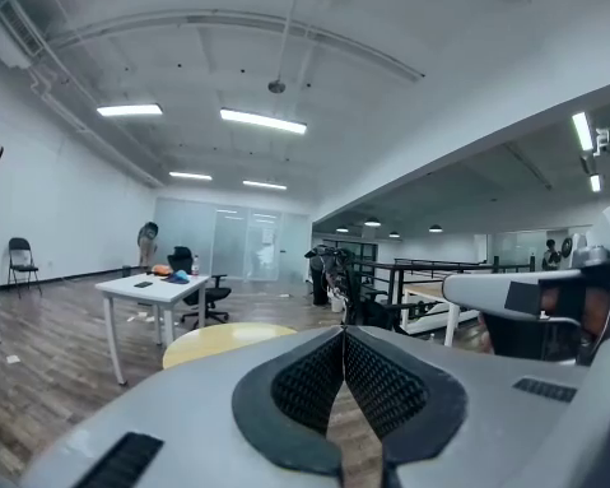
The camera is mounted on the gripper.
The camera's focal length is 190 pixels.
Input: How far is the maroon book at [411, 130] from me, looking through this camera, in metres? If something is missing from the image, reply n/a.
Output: n/a
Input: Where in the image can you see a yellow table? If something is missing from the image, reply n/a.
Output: [220, 340]
